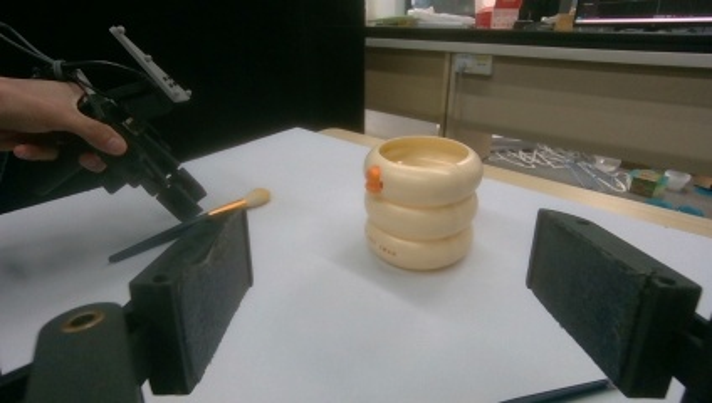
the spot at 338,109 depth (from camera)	132.2 cm
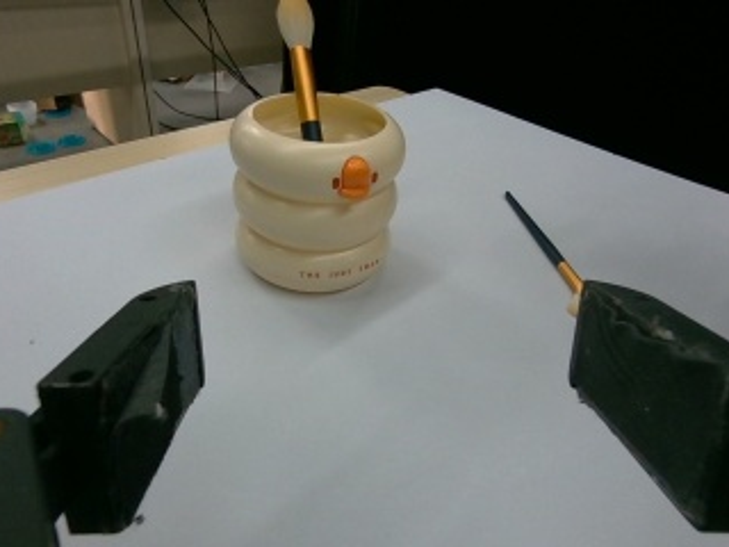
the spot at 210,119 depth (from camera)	215.0 cm
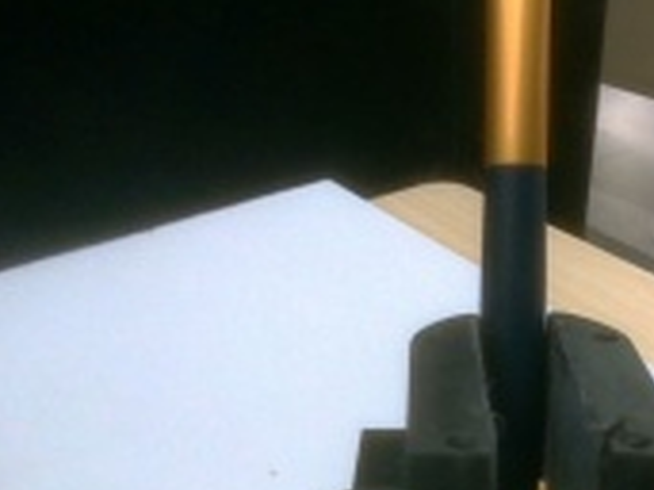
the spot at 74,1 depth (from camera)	46.2 cm
